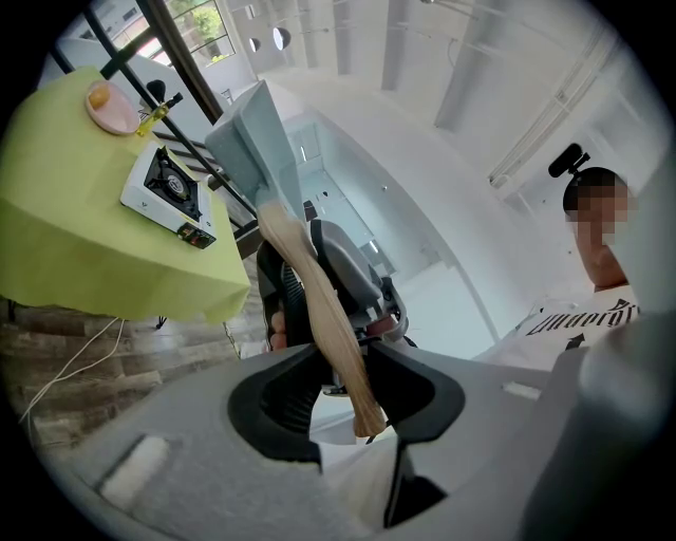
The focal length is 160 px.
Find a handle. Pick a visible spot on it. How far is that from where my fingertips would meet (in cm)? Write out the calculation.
Where the fingertips would meet: pixel (352, 338), depth ≈ 11.0 cm
Handle: pixel (318, 308), depth ≈ 9.8 cm
Ahead = object depth - fingertip depth = 9.8 - 11.0 = -1.2 cm
Right of the fingertips ≈ -2.2 cm
Down from the fingertips ≈ -2.6 cm
Straight-line distance = sqrt(ahead^2 + right^2 + down^2) = sqrt((-1.2)^2 + (-2.2)^2 + (-2.6)^2) = 3.6 cm
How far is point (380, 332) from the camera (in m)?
0.165
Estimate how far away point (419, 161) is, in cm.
155.9
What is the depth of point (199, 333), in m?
0.911
